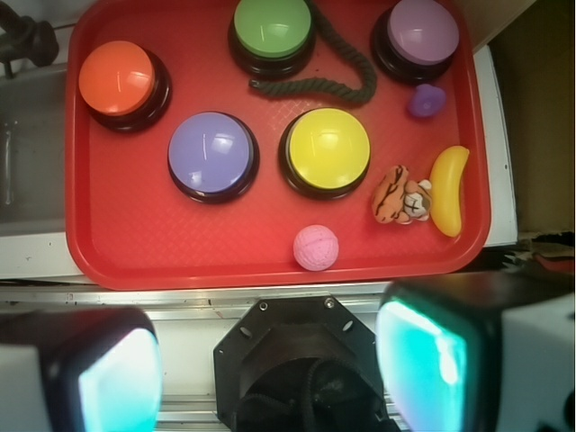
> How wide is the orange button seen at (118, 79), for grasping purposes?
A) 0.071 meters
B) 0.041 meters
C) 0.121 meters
A
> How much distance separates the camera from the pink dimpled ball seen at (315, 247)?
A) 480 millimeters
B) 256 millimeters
B
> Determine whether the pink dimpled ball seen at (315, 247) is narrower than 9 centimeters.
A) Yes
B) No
A
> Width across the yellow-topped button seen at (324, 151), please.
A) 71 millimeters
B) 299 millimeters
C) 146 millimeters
A
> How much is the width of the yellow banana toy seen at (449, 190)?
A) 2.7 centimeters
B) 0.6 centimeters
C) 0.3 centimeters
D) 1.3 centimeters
A
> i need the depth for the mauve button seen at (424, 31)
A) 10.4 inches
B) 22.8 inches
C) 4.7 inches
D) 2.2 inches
A
